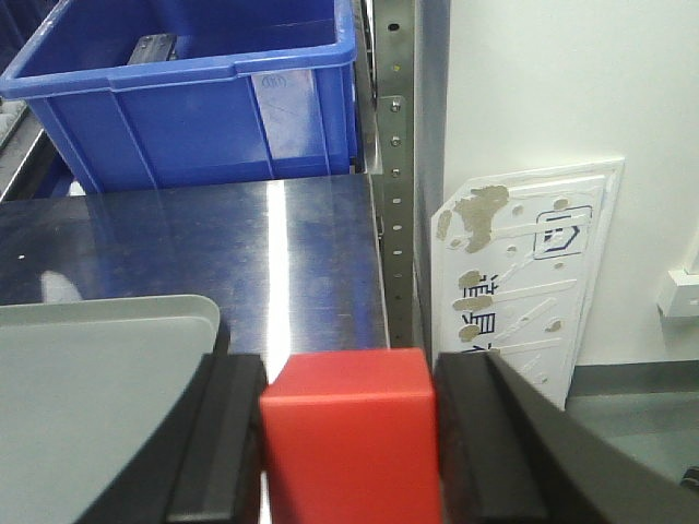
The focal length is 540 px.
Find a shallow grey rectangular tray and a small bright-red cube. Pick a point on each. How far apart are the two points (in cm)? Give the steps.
Shallow grey rectangular tray: at (89, 372), depth ~ 38.9 cm
Small bright-red cube: at (347, 419), depth ~ 9.5 cm
Difference in the image plane ~ 19.4 cm
Depth difference = 38.9 - 9.5 = 29.4 cm
Distance = sqrt(difference in the image plane**2 + depth difference**2) = sqrt(19.4**2 + 29.4**2) = 35.2 cm
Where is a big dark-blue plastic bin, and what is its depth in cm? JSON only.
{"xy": [198, 98], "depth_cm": 53.0}
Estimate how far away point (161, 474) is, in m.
0.076
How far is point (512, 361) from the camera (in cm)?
106.0
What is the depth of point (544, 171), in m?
0.839
